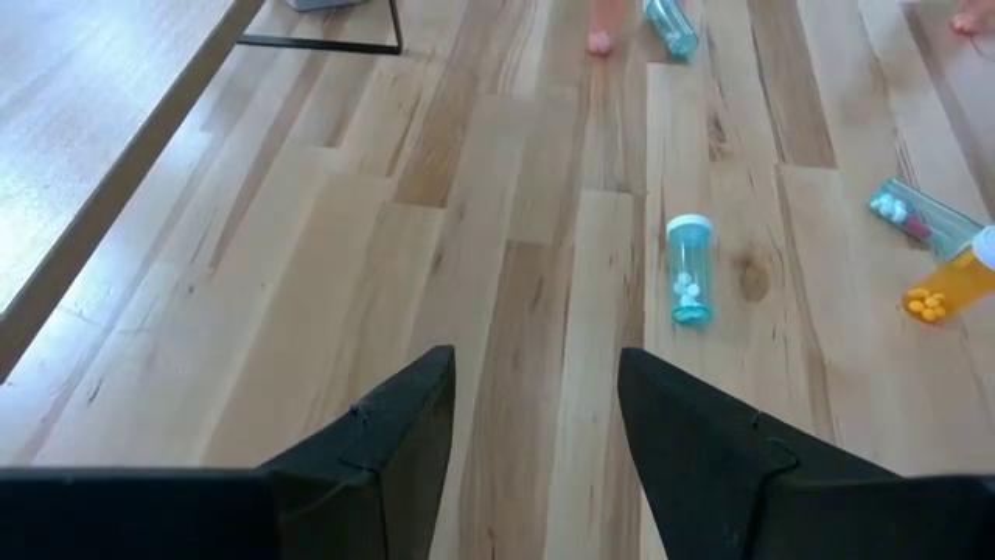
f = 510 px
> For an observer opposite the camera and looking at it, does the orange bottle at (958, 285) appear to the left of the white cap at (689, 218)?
Yes
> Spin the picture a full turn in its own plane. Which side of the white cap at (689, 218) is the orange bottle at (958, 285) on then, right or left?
Right
